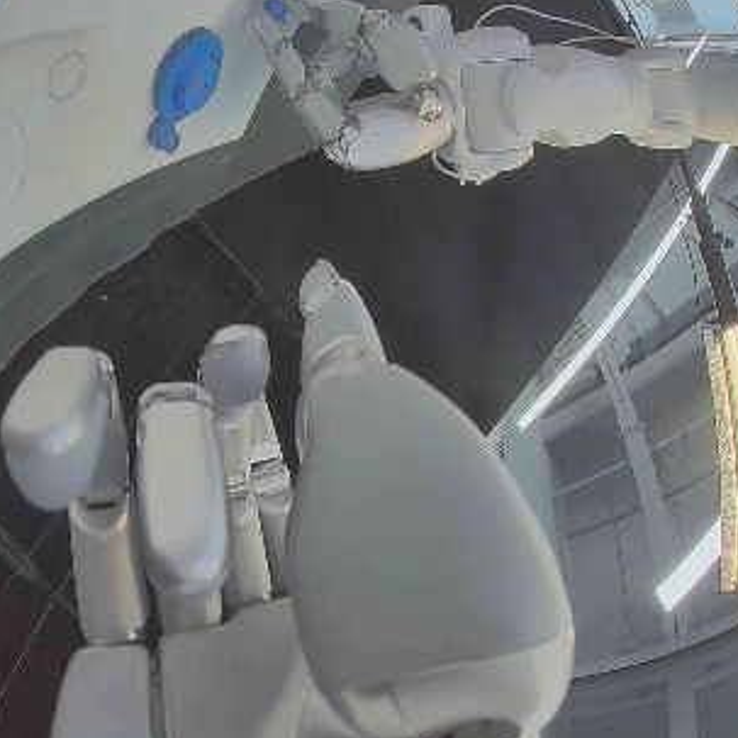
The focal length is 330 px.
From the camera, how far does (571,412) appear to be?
2827mm

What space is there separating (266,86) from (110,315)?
56.9 centimetres

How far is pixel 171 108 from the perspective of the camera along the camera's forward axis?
0.181m

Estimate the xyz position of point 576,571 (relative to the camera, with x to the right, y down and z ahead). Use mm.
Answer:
(1666, 1224, 2115)

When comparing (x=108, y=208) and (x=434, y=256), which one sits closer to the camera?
(x=108, y=208)

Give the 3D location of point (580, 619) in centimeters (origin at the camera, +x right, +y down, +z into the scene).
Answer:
(158.4, 140.2, 183.8)

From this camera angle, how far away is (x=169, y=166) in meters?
0.255

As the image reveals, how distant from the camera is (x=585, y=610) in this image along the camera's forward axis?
6.096 feet

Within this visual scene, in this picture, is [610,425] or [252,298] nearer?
[252,298]

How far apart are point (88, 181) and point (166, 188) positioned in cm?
12.0

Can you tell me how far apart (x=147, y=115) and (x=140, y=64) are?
0.144 ft

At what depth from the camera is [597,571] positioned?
1980 millimetres

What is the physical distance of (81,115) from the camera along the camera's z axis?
4.81 inches

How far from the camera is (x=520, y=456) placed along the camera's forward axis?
2.252 m

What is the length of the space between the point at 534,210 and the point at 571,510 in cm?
242.5

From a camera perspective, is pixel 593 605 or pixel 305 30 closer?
pixel 305 30

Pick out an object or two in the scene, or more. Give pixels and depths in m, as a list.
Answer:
- disc [186,66]: 0.166 m

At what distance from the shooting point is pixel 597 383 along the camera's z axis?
8.926 feet
